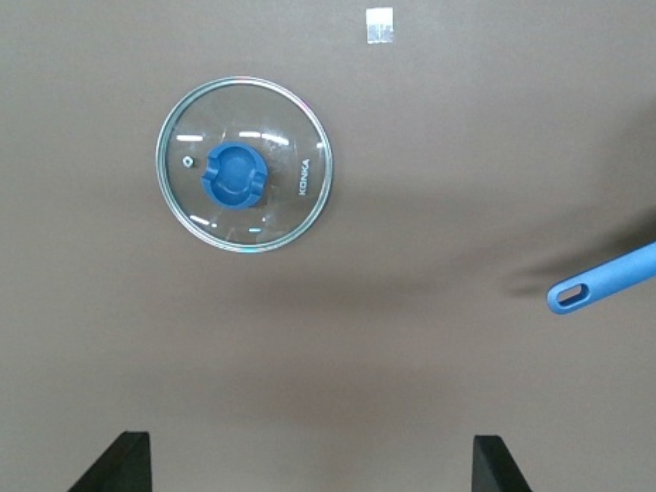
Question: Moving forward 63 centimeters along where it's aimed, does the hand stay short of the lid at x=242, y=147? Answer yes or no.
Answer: no

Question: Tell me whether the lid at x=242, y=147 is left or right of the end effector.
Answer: left

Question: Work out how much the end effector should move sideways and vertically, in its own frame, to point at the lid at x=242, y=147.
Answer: left by 8.4 centimeters, then up by 11.4 centimeters

